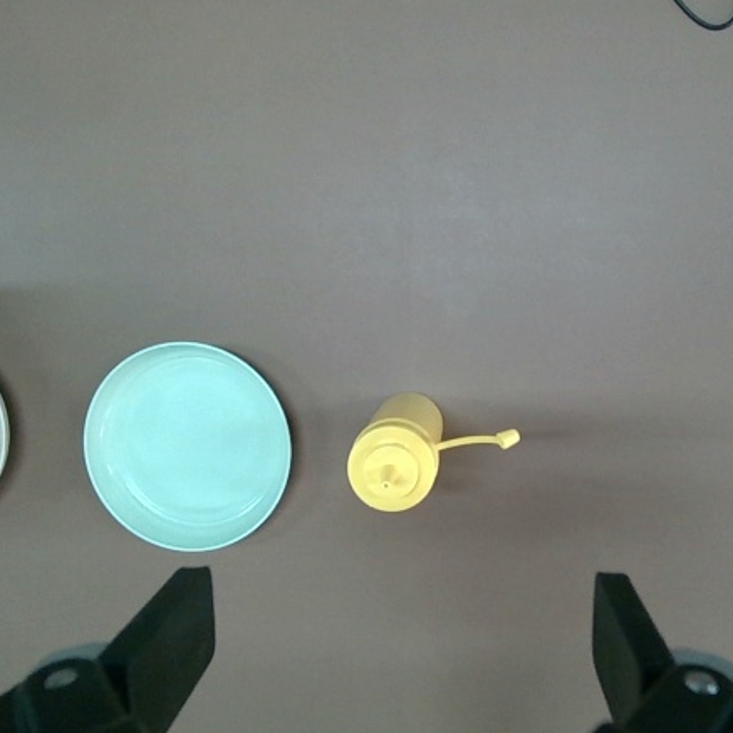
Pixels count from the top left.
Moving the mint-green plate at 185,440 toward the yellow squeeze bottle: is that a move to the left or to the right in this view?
right

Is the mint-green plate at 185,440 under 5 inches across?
no

